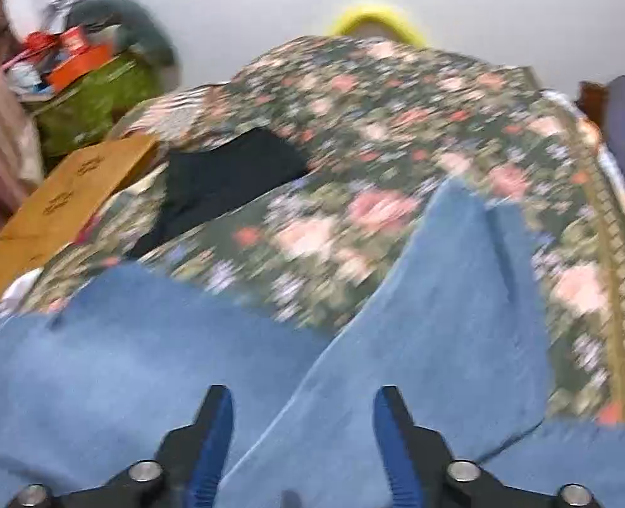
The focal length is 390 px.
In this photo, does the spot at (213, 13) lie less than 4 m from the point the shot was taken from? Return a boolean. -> True
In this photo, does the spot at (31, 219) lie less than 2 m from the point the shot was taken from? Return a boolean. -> True
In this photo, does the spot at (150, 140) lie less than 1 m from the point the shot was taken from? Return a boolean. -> True
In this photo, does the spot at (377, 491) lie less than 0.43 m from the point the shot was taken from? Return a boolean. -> True
